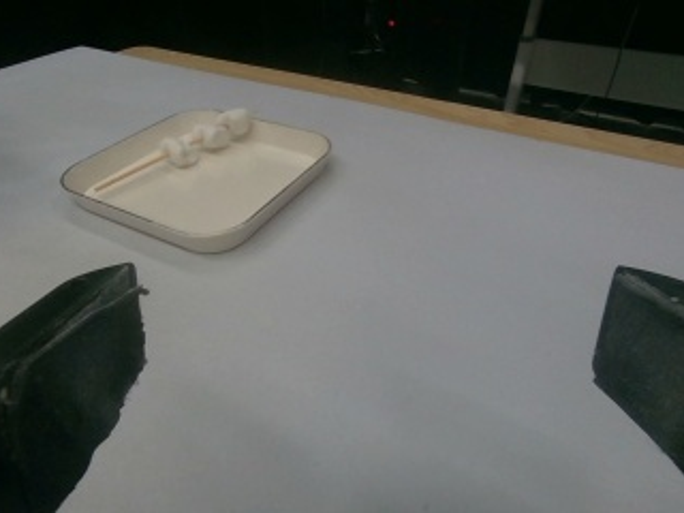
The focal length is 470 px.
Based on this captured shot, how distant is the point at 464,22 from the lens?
1703mm

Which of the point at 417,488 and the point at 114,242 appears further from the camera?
the point at 114,242

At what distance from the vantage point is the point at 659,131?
5.717ft

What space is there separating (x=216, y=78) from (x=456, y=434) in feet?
1.548

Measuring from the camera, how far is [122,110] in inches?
17.60

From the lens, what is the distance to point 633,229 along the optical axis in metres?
0.298

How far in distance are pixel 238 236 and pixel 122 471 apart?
0.137m

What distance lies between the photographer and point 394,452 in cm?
18.0

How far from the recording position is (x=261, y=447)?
0.590ft

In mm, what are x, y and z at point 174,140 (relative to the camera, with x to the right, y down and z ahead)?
(-134, -93, 364)

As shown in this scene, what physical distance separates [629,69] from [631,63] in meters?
0.019

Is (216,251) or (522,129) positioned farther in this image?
(522,129)

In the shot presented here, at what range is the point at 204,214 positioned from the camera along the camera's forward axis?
0.302 metres

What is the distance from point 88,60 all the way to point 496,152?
20.19 inches

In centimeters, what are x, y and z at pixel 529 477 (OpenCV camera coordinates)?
(6.9, 8.2, 17.4)

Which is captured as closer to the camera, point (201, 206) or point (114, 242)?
point (114, 242)

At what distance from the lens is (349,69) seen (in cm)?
193.2
